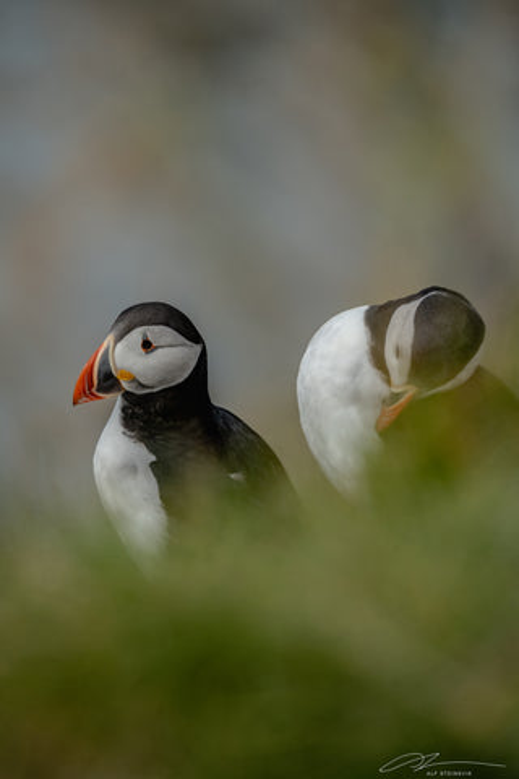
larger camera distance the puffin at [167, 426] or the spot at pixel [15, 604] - The puffin at [167, 426]
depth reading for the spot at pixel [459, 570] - 454 mm
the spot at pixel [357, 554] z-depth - 462 mm
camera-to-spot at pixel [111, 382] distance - 860 mm
